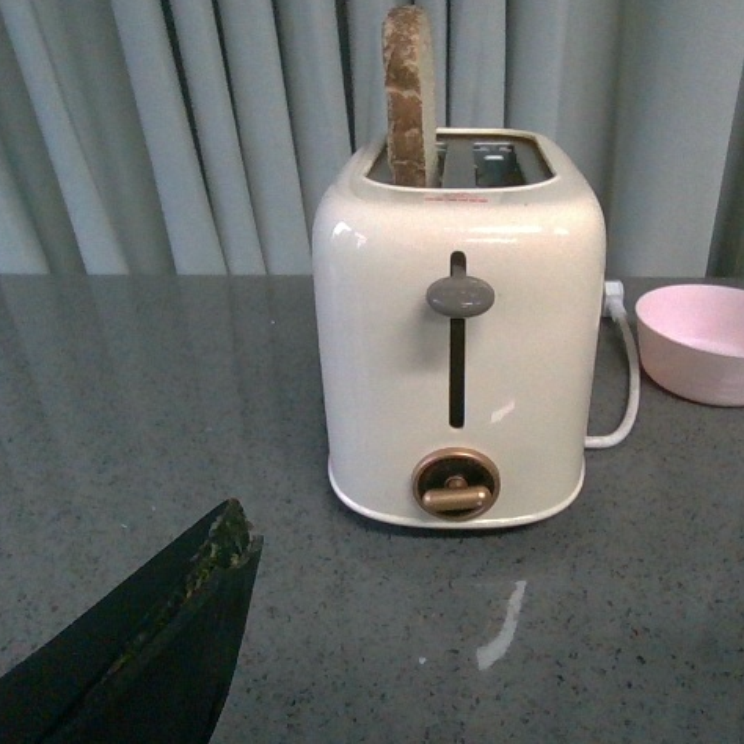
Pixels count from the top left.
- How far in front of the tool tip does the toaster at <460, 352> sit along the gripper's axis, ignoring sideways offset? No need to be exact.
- Approximately 14 centimetres.
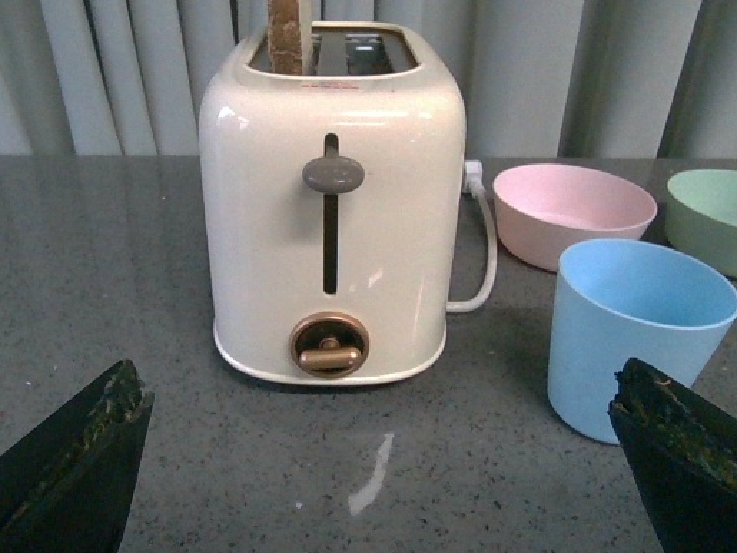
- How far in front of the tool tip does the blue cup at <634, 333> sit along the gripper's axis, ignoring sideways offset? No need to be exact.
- Approximately 11 centimetres.
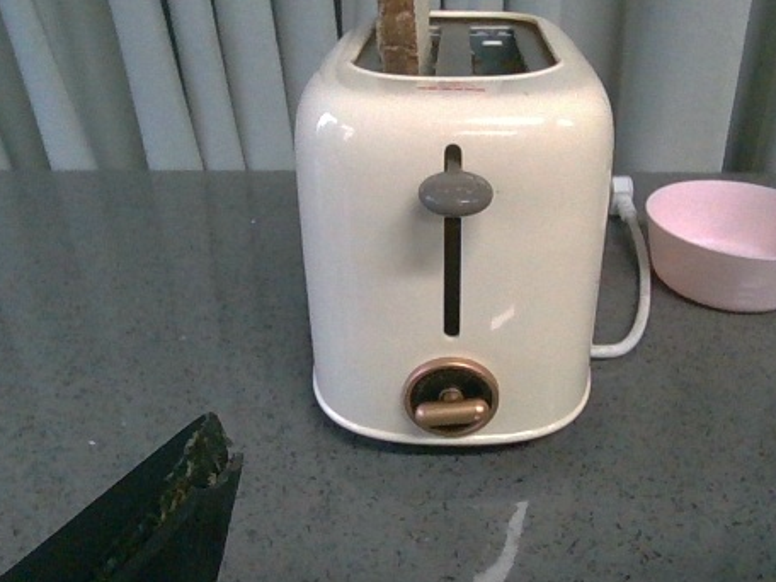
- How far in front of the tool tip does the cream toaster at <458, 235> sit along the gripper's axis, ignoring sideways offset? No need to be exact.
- Approximately 14 centimetres.
